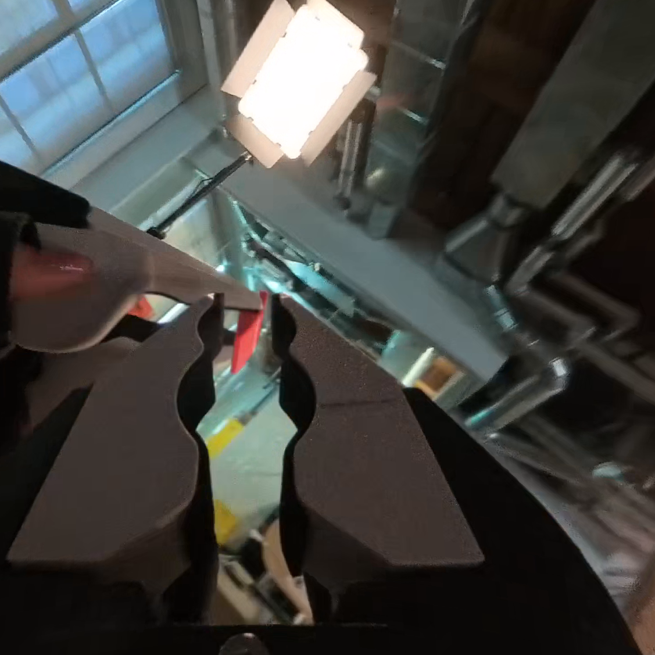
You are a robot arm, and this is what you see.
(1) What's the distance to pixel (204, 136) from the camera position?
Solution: I'd say 3.72 meters.
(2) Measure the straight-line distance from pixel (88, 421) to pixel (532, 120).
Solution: Just about 2.52 meters.
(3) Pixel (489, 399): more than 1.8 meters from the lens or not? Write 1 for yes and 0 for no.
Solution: 1
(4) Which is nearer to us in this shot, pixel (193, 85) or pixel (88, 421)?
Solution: Pixel (88, 421).
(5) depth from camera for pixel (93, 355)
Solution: It's roughly 0.15 meters from the lens.
